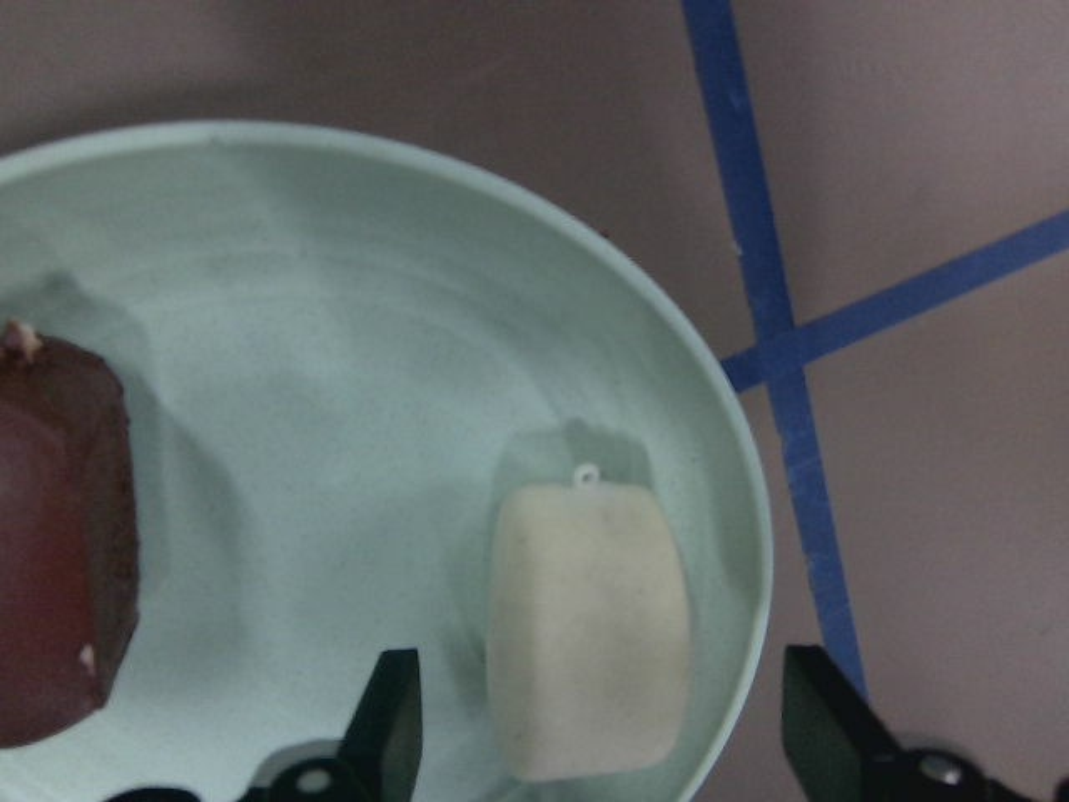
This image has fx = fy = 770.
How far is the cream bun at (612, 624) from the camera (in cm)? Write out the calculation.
Real size ≈ 4.1 cm
Edge pixels: (488, 624), (690, 624)
Apparent size = 690 − 488 = 202 px
Depth = focal length × real size / apparent size = 770 × 4.1 / 202 = 15.6 cm
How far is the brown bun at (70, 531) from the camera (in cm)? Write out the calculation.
Real size ≈ 6.3 cm
Edge pixels: (70, 343), (70, 727)
Apparent size = 727 − 343 = 384 px
Depth = focal length × real size / apparent size = 770 × 6.3 / 384 = 12.6 cm
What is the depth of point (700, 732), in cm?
18.4
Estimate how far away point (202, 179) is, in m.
0.121
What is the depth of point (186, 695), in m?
0.168
